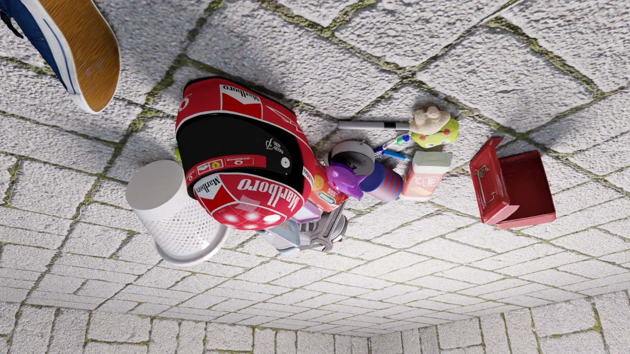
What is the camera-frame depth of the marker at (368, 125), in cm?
87.8
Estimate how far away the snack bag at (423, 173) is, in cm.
103.4
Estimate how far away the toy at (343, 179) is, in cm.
93.8
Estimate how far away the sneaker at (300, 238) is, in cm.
126.6
